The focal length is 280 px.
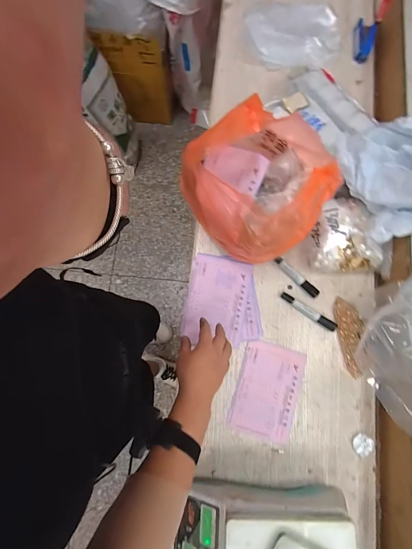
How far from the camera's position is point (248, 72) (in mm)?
779

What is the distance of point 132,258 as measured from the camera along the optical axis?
4.660ft

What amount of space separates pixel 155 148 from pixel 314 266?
122.2cm

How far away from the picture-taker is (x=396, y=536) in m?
0.506

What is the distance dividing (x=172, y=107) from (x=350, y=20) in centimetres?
100.1

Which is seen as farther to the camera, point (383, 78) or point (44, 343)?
point (383, 78)

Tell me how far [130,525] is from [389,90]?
1026mm

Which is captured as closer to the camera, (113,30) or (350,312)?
(350,312)

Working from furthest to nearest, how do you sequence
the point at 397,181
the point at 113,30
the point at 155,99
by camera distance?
1. the point at 155,99
2. the point at 113,30
3. the point at 397,181

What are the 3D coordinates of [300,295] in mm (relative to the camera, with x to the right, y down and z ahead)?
(215, 48, 644)

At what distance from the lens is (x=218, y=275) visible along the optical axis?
2.114ft

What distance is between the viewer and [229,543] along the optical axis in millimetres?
455

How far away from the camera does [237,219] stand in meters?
0.538

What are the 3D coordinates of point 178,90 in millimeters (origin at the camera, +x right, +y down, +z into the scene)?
(-146, -978, 1497)

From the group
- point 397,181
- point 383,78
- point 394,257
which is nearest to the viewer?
point 397,181

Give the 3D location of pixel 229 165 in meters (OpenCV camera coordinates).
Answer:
(0.046, -0.218, 0.562)

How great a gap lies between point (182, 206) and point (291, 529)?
130.9cm

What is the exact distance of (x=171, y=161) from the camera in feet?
5.019

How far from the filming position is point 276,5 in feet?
2.545

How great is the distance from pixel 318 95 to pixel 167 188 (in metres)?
0.975

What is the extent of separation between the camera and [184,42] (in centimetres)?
112.4

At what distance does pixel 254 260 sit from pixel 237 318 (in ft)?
0.441

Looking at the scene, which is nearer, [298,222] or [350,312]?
[298,222]
